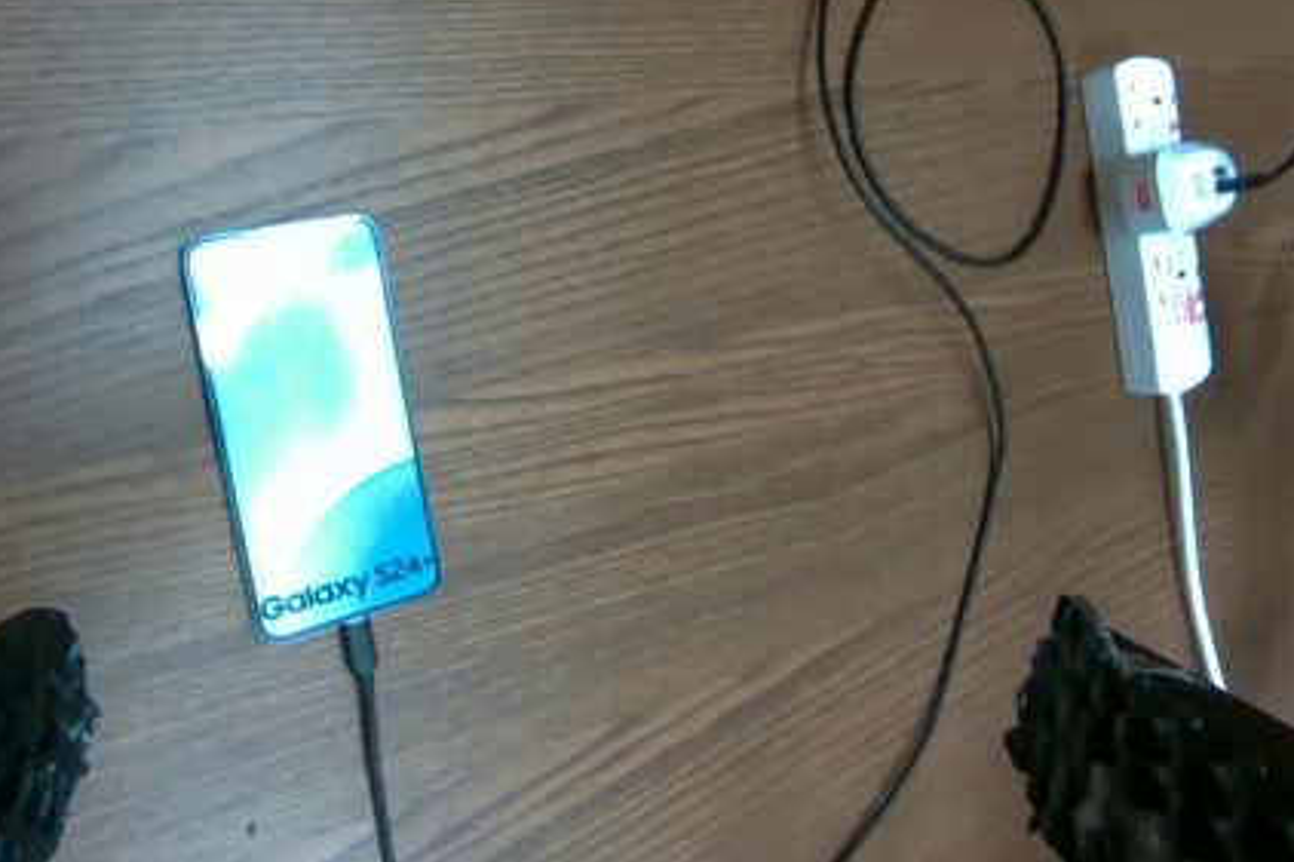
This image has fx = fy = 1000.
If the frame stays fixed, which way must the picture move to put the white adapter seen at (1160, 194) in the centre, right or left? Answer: Left.
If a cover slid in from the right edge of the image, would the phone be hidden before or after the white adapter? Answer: After.
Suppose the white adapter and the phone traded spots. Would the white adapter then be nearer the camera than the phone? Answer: Yes.
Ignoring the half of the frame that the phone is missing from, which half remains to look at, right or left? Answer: Left.
